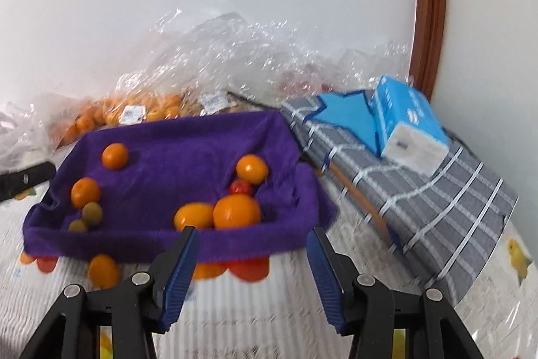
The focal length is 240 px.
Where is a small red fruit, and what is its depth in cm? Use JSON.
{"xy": [240, 185], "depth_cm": 25.5}
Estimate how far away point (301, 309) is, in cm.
17.4
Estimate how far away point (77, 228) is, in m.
0.208
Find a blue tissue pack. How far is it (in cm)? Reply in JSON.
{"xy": [411, 138], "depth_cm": 24.0}
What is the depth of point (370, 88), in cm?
41.1
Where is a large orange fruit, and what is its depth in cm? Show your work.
Pixel: (251, 168)
Edge pixels: (238, 161), (267, 175)
Size in pixels = √((267 - 238)² + (175 - 161)²) = 32 px
Physical size ≈ 3.6 cm
Distance from the camera = focal length × physical size / size in pixels = 240 × 3.6 / 32 = 27.0 cm
